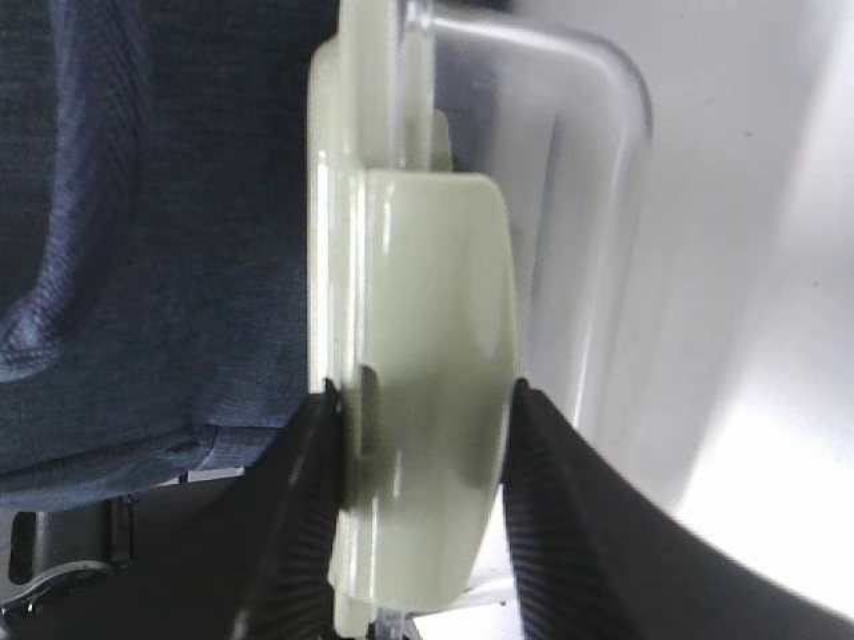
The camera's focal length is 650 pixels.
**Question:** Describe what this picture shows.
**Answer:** A gripper with black ribbed fingers holds a glossy pale cream-green plastic object in front of a clear plastic container, with dark blue fabric on the left and a pale surface on the right.

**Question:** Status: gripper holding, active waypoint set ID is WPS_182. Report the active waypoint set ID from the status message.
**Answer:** WPS_182

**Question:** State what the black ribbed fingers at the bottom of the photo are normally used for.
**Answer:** Gripping and holding objects

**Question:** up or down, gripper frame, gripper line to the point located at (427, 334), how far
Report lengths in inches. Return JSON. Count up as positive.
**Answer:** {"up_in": 1.0}

